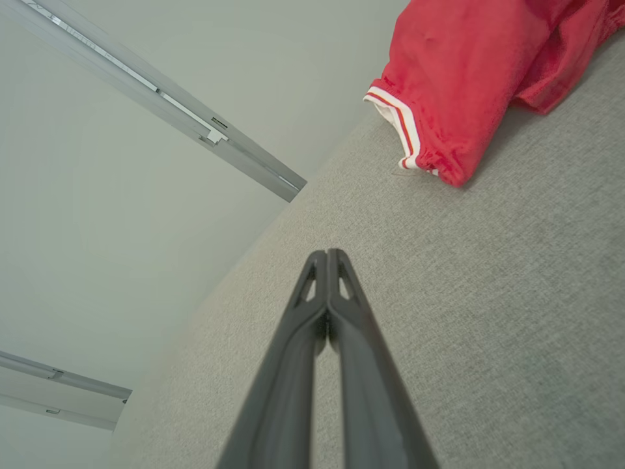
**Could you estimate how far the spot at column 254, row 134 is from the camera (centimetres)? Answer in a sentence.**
Seen from the camera, the spot at column 254, row 134 lies at a depth of 62.0 centimetres.

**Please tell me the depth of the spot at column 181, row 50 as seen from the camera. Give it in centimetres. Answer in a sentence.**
Measured from the camera, the spot at column 181, row 50 is 52.7 centimetres away.

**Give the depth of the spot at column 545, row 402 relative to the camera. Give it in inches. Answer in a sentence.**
The spot at column 545, row 402 sits 5.0 inches from the camera.

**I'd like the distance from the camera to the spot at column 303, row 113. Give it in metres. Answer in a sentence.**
The spot at column 303, row 113 is at a depth of 0.612 metres.

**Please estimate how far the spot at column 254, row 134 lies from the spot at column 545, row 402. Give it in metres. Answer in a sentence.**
A string stretched from the spot at column 254, row 134 to the spot at column 545, row 402 would measure 0.596 metres.

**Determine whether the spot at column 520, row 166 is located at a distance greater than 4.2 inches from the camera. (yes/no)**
Yes

